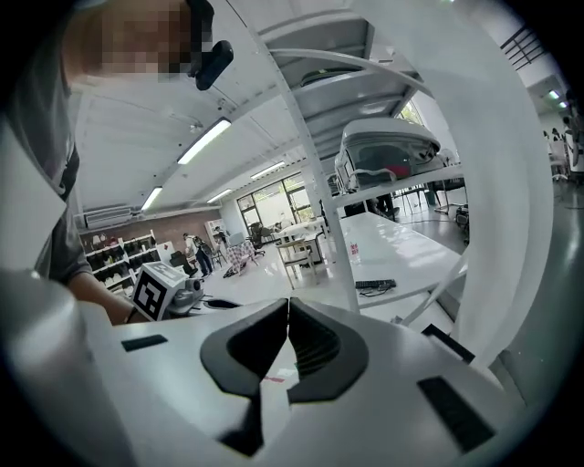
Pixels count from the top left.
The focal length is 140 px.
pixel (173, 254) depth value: 3.27 m
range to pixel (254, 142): 2.77 m
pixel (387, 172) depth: 0.33 m
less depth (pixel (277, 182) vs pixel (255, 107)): pixel (255, 107)
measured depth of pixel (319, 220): 2.23 m
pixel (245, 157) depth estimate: 3.24 m
